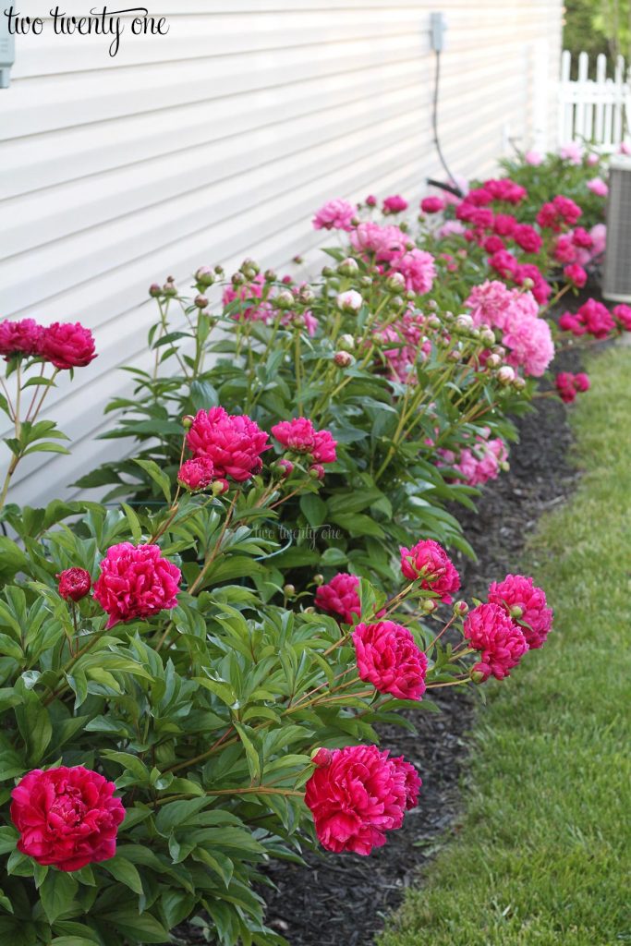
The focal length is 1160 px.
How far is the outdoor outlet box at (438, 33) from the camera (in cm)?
657.4
